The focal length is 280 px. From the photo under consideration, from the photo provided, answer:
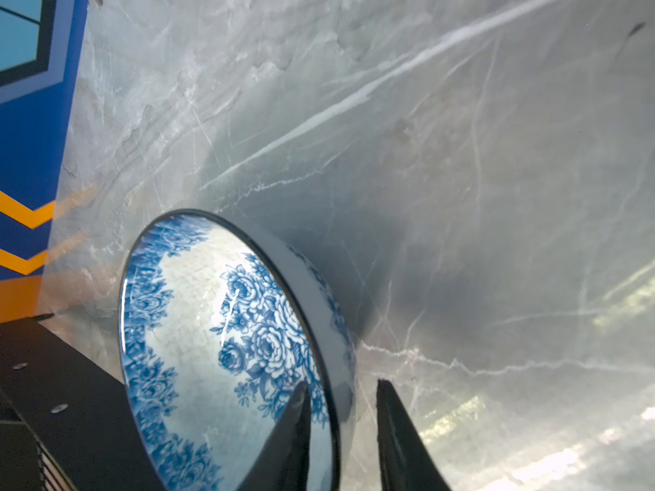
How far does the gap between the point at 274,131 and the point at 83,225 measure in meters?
0.265

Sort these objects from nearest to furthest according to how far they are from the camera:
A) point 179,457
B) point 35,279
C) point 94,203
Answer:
1. point 179,457
2. point 94,203
3. point 35,279

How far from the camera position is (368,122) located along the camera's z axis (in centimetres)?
11.5

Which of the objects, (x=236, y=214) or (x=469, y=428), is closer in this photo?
(x=469, y=428)

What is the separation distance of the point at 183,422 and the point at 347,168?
5.35 inches

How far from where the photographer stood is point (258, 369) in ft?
0.487

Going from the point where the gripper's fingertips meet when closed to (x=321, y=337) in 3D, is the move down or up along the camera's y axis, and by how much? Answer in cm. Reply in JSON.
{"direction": "up", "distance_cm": 2.5}

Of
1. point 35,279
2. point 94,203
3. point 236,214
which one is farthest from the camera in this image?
point 35,279

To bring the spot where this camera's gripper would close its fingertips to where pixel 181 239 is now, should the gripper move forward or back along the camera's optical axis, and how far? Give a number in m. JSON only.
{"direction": "forward", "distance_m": 0.021}

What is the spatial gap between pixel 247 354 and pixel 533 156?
152 mm

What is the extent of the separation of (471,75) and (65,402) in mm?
304

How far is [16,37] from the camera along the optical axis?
0.254m

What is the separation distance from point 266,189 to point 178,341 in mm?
85

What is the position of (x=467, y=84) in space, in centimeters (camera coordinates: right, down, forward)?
(5.0, -5.3, 9.4)

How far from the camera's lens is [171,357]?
0.143 metres

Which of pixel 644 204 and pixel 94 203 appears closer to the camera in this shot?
pixel 644 204

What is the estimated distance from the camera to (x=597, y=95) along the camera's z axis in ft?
0.248

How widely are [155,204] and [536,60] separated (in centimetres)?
23.6

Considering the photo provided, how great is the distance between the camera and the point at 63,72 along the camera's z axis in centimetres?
28.8

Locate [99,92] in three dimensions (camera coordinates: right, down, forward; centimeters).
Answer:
(-19.2, -12.2, 24.2)

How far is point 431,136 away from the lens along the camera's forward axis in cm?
10.2

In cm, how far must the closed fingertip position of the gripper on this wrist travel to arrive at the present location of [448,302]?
5.2

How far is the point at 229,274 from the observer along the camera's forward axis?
14.2cm

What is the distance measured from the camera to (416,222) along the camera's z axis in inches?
4.30

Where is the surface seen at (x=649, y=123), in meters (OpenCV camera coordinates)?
(0.090, -0.032, 0.071)

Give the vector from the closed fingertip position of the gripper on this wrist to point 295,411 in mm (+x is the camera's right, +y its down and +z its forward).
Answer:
(-13, -4, -16)

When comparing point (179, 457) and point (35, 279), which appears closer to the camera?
point (179, 457)
